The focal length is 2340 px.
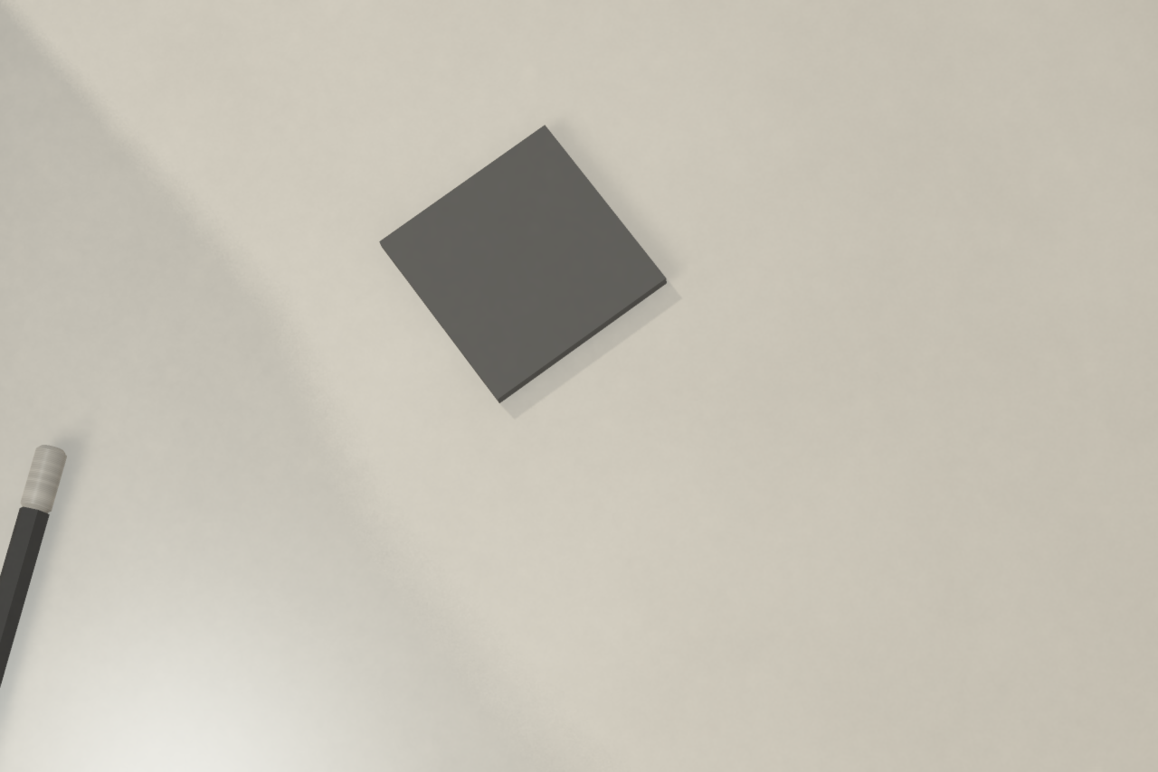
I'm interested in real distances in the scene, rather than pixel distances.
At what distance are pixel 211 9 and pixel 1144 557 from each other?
9.84 inches

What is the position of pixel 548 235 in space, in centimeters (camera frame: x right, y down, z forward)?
(-0.7, -3.4, 53.2)

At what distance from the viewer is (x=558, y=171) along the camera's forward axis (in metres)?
0.536

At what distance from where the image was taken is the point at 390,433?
526mm

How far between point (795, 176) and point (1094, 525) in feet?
0.339

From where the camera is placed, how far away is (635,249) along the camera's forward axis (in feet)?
1.736

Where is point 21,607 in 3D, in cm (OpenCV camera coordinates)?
(-12.3, 4.9, 51.6)

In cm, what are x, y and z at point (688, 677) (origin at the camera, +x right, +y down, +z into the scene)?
(2.4, 6.3, 50.6)

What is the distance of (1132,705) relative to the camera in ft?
1.633

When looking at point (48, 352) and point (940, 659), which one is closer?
point (940, 659)

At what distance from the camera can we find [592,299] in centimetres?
52.7

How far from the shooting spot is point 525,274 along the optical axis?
20.84 inches

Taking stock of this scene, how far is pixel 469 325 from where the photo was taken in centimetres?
52.7

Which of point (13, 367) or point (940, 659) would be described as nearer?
point (940, 659)

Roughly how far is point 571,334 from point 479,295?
0.023 m

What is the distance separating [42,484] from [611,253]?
13.7cm

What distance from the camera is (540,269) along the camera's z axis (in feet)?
1.737

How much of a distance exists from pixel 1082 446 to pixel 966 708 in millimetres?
64

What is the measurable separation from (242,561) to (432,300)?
0.072 metres

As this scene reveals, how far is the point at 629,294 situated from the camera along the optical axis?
0.526 m
